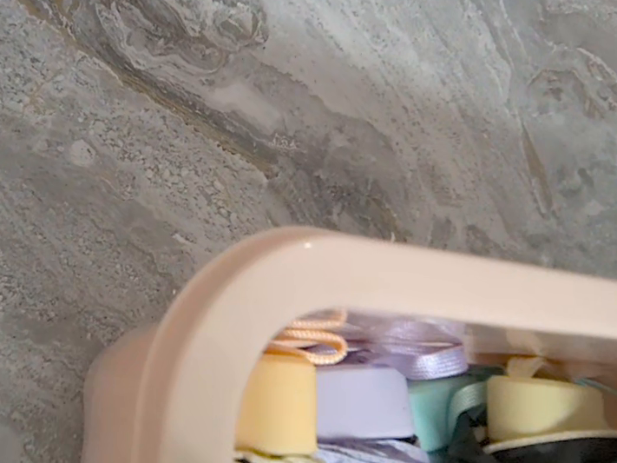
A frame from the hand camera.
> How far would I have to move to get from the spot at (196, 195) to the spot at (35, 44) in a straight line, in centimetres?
9
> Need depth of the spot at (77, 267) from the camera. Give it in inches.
8
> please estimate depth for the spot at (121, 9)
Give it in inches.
9
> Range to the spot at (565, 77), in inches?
15
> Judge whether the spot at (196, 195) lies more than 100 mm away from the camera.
Yes
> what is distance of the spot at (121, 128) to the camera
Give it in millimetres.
228
